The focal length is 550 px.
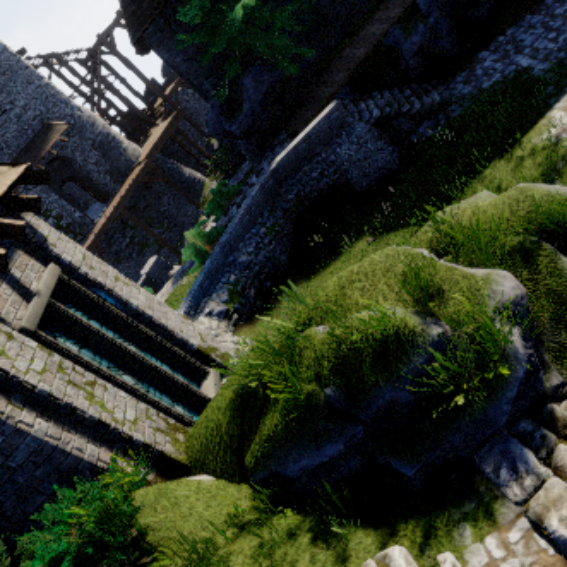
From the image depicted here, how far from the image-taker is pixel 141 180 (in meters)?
36.5

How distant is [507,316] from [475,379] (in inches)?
34.8

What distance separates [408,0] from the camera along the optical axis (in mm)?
20348

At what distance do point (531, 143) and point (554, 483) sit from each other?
10.4 m

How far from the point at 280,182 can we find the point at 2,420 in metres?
13.2

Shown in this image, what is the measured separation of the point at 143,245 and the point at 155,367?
2872cm

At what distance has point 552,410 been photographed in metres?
5.86

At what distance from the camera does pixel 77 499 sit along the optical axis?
6.69 meters

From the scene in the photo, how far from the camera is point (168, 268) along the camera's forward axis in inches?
1017

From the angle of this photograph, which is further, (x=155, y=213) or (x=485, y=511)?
(x=155, y=213)

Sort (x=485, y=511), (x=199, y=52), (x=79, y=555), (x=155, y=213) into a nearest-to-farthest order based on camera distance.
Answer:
1. (x=485, y=511)
2. (x=79, y=555)
3. (x=199, y=52)
4. (x=155, y=213)

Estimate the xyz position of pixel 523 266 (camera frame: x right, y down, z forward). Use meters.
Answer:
(3.29, -0.21, 7.30)

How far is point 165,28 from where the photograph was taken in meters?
24.4

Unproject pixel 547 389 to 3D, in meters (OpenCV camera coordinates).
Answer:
(3.21, 1.30, 6.33)

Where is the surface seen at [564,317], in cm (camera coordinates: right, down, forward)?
(360, 46, 673)

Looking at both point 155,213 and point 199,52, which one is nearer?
point 199,52

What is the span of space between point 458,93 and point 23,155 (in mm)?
27374

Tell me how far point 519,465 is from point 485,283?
2.10 metres

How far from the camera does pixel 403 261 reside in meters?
6.80

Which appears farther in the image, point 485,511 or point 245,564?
point 245,564

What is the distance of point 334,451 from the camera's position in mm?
6352

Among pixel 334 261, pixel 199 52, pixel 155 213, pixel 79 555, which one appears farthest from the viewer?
pixel 155 213

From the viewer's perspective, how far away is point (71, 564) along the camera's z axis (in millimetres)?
5557
